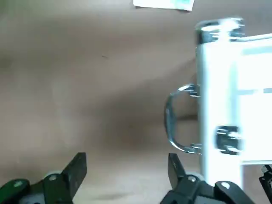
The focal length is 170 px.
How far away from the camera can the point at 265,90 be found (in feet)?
1.096

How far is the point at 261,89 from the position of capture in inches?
13.20

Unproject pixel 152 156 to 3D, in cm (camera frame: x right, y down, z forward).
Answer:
(4.7, 15.3, 48.2)

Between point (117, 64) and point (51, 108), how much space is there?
239 millimetres

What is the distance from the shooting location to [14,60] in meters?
0.476

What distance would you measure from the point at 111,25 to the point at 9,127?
1.468ft

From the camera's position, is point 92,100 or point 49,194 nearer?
point 49,194

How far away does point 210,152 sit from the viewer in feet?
0.646

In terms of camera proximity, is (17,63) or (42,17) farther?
(17,63)

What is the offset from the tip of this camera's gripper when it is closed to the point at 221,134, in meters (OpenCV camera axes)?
(0.105, -0.016, 0.033)

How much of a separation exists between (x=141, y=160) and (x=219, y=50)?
394 millimetres

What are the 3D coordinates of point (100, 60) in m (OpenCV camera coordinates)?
(-0.099, -0.119, 0.447)

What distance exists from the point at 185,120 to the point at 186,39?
0.210m

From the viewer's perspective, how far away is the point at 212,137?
19.2cm

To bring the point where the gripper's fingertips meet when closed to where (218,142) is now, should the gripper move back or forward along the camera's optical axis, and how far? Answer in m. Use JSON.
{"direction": "forward", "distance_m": 0.035}

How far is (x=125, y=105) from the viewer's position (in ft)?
1.515

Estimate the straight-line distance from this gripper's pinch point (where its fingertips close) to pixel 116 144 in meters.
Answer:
0.342

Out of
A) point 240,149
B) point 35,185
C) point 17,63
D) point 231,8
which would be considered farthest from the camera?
point 17,63

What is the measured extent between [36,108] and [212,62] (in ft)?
1.644

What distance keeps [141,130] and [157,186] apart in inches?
7.27

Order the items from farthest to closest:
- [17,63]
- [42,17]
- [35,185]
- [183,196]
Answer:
[17,63]
[42,17]
[35,185]
[183,196]

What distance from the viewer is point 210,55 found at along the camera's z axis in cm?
17.7

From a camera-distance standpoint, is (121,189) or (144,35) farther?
(121,189)

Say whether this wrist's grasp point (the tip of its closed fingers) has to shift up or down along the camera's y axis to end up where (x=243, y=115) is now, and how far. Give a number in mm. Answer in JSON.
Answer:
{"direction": "up", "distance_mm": 27}

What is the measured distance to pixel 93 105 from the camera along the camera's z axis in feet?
1.549

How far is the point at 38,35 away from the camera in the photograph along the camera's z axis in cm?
45.5

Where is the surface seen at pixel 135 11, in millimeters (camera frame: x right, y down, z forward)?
(-3, -236, 414)
